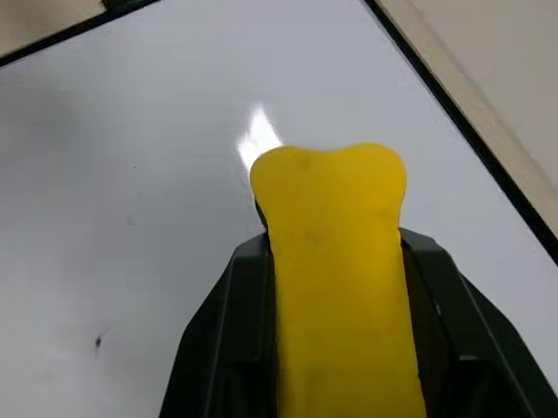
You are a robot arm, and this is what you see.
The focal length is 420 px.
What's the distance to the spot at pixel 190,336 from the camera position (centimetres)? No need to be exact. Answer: approx. 7 cm
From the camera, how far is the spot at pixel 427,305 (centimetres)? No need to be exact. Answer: approx. 7 cm
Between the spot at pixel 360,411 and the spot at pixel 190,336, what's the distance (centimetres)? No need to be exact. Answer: approx. 3 cm
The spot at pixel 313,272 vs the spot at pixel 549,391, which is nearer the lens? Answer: the spot at pixel 549,391
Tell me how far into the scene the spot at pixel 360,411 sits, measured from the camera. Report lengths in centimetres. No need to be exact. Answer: approx. 7 cm
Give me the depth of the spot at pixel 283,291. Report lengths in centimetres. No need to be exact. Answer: approx. 8 cm
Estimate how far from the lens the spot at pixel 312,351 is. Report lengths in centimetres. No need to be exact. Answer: approx. 7 cm
